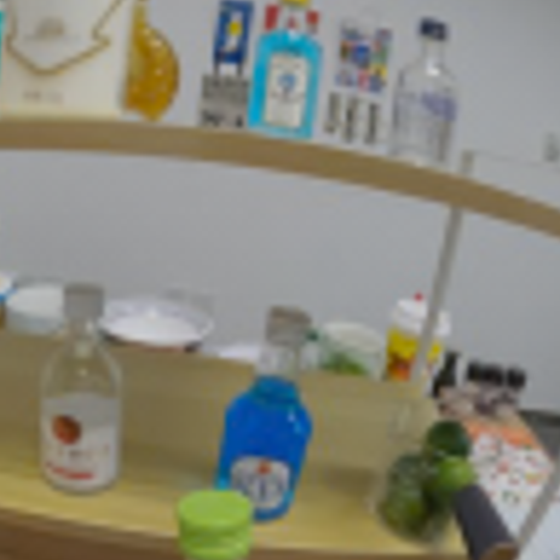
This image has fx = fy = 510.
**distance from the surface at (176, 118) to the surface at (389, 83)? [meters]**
0.86

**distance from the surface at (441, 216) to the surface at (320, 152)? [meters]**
2.06

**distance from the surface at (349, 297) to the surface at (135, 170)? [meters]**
1.02

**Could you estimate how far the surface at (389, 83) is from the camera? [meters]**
1.91

